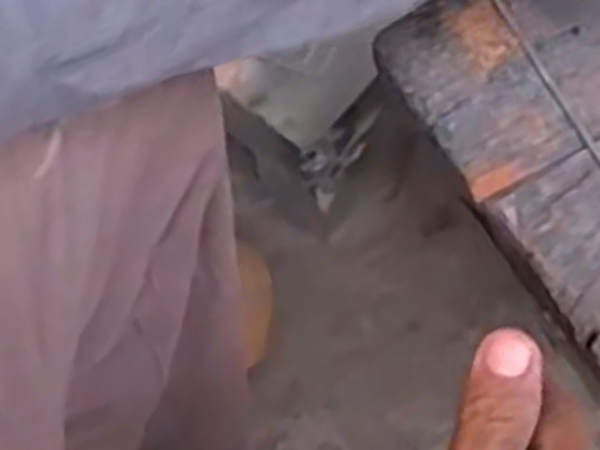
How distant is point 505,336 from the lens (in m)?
0.377

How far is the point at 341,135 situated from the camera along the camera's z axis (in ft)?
2.550

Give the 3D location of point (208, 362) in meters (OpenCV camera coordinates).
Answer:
(-0.048, 0.073, 0.621)

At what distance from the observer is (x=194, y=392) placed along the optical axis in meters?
0.631

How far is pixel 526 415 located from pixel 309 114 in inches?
19.27

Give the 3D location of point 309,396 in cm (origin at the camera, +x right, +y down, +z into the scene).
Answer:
(0.9, 12.6, 84.5)

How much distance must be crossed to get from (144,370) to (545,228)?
21.9 centimetres

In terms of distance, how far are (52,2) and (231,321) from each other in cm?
32.3

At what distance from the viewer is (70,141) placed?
42.8 centimetres

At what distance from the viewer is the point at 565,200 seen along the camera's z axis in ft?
1.540

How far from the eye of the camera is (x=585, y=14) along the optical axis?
1.631 feet

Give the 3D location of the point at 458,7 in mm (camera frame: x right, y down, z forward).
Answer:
(72, -99, 504)

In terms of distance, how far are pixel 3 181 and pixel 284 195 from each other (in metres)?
0.484

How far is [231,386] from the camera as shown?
62.3 centimetres

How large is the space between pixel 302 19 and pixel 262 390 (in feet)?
1.659

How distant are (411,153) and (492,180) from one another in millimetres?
434

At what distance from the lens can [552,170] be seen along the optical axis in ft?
1.559

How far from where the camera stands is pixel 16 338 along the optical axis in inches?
16.33
